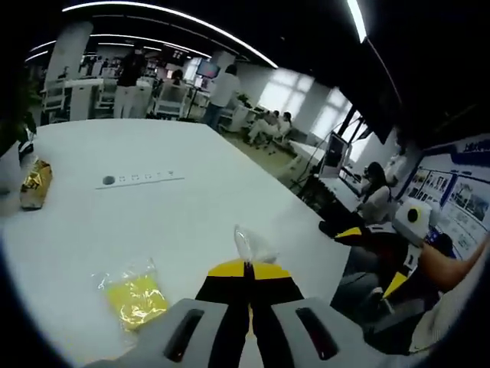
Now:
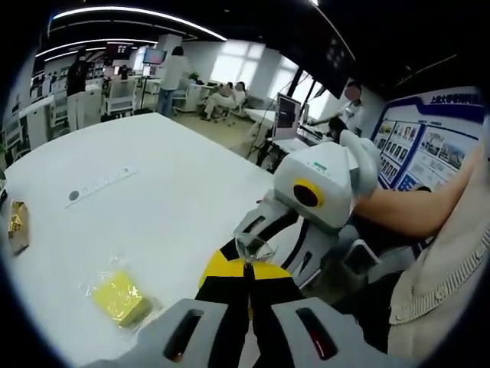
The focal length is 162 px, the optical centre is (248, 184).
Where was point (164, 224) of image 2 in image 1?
[201, 238]
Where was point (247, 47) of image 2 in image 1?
[297, 78]
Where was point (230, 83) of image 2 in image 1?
[276, 112]
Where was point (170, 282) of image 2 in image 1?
hidden
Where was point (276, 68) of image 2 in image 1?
[323, 104]
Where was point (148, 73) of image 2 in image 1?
[199, 85]
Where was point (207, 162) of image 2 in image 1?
[252, 185]
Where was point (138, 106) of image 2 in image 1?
[185, 115]
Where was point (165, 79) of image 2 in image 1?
[215, 94]
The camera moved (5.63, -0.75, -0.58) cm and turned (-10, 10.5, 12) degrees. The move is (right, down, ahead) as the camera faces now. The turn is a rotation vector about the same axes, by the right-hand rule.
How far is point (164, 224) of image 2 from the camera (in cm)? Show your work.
Same point in image 1: (201, 238)
Lens distortion: too large to triangulate
Estimated depth: about 34.7 cm
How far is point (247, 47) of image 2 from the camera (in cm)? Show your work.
Same point in image 1: (297, 78)
Lens distortion: too large to triangulate
Estimated depth: about 375.6 cm
